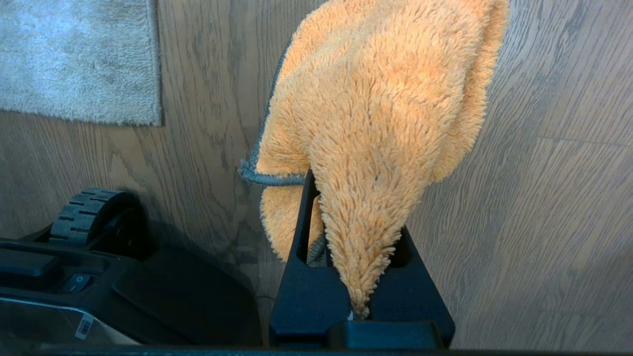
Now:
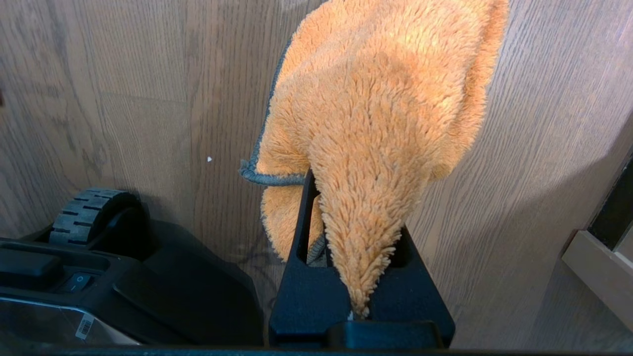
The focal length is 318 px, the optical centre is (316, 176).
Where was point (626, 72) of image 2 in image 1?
out of view
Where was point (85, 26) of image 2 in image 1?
[264, 44]
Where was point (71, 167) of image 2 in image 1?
[220, 185]
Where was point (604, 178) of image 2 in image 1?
out of view
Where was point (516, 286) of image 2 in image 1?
out of view
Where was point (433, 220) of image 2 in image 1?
[583, 229]
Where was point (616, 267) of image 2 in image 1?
out of view
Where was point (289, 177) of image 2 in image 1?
moved
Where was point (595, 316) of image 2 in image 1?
out of view
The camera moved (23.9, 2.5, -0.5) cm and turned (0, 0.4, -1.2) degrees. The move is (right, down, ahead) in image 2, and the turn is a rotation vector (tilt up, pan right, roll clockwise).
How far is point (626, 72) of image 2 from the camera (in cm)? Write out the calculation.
Match in image 1: out of view, so can't triangulate
Estimated depth ≈ 41.0 cm
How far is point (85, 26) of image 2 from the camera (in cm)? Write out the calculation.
Match in image 1: (264, 44)
Lens distortion: small
Corrected for the turn = (264, 44) rotated by (0, -0.4, 1.2) degrees = (264, 43)
Disparity in x = 264 - 85 = 179 px
Pixels from centre = 264 - 316 = -52 px
Depth = (focal length * move right - pixels from centre * move ahead) / disparity = (318 * 23.9 - (-52) * (-0.5)) / 179 = (7600.2 - 26) / 179 = 7574.2 / 179 = 42.3 cm
